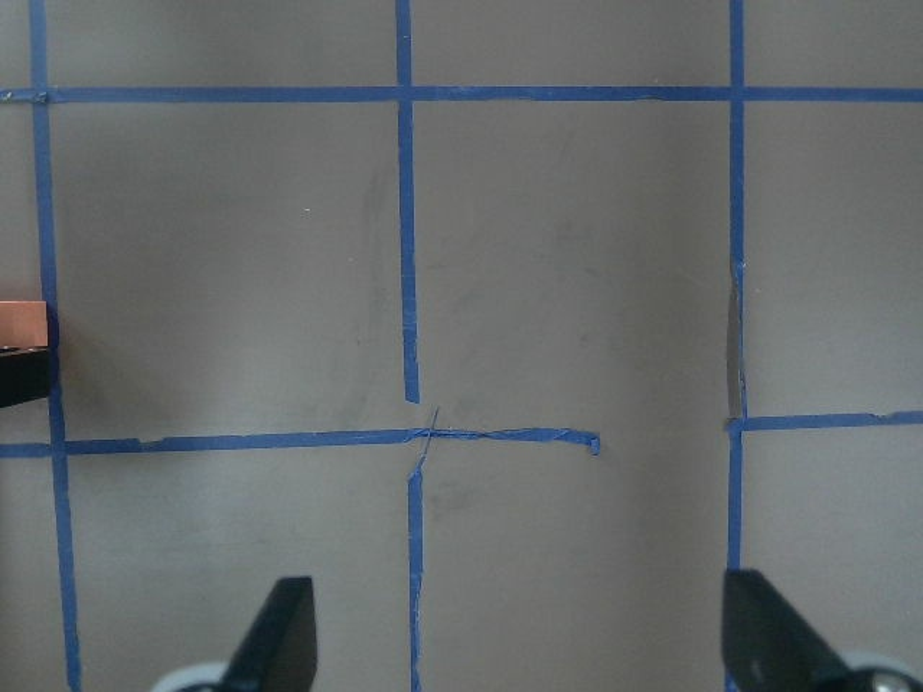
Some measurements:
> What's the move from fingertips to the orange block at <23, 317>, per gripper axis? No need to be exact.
0.31 meters to the left / 0.05 meters up / 0.29 meters forward
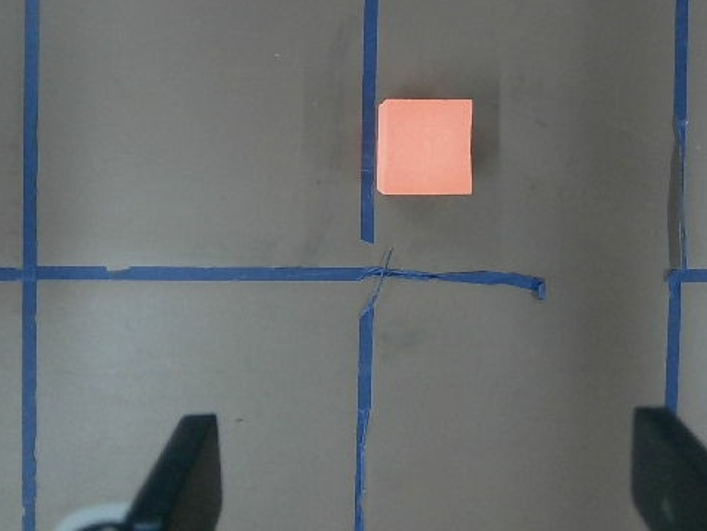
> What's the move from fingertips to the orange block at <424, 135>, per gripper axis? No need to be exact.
0.02 meters to the right / 0.06 meters up / 0.30 meters forward
